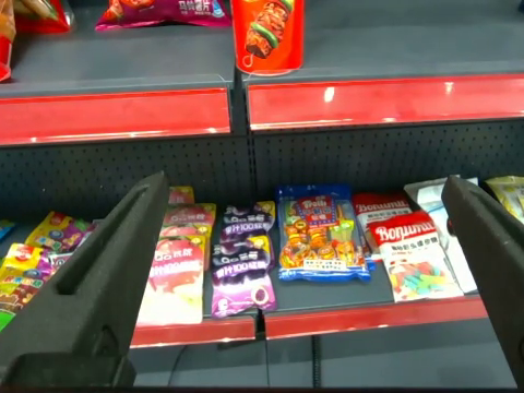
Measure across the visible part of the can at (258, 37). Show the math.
True size: about 6.2 cm
Opposite edges: (234, 37), (302, 37)
Size in the image = 302 - 234 = 68 px
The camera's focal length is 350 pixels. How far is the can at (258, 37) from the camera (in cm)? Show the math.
Depth = focal length * true size / size in the image = 350 * 6.2 / 68 = 31.9 cm
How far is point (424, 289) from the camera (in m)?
0.613
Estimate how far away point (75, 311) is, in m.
0.075
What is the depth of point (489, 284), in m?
0.105
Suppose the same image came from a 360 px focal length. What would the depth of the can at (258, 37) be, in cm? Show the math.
Depth = focal length * true size / size in the image = 360 * 6.2 / 68 = 32.8 cm
